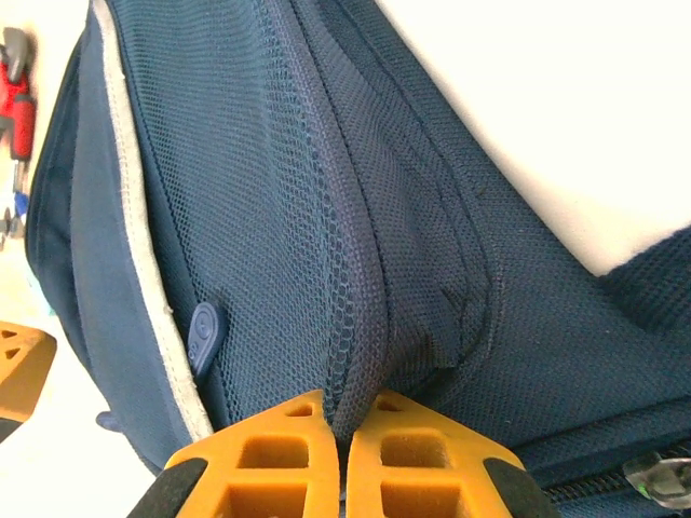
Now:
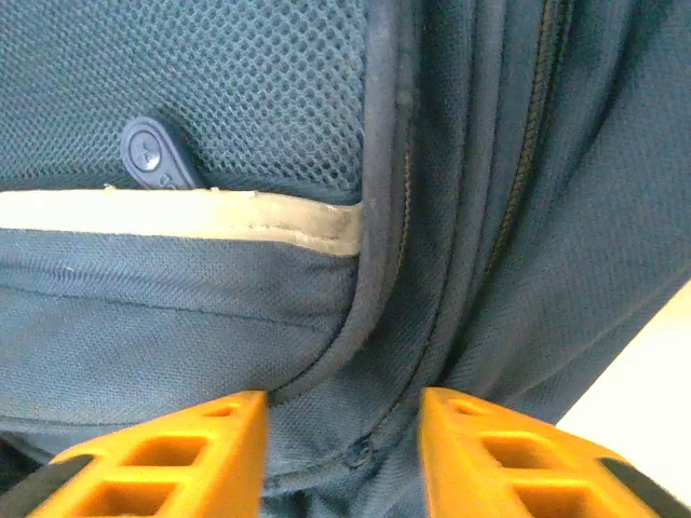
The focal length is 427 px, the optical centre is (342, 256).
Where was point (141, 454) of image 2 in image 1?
on the gripper
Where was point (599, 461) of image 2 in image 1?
on the gripper
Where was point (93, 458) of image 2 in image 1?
on the gripper
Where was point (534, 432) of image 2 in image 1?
on the gripper
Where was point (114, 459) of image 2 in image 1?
on the gripper
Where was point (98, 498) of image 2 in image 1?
on the gripper
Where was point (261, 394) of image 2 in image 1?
on the gripper
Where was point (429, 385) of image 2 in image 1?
on the gripper
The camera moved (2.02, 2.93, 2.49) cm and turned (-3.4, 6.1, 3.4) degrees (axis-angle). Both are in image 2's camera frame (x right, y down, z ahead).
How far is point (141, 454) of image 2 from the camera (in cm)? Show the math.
Match in image 1: it moves with the camera, so can't triangulate
Depth by eye ≈ 6.8 cm
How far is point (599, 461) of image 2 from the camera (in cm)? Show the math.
Match in image 1: it moves with the camera, so can't triangulate
Depth by eye ≈ 6.2 cm
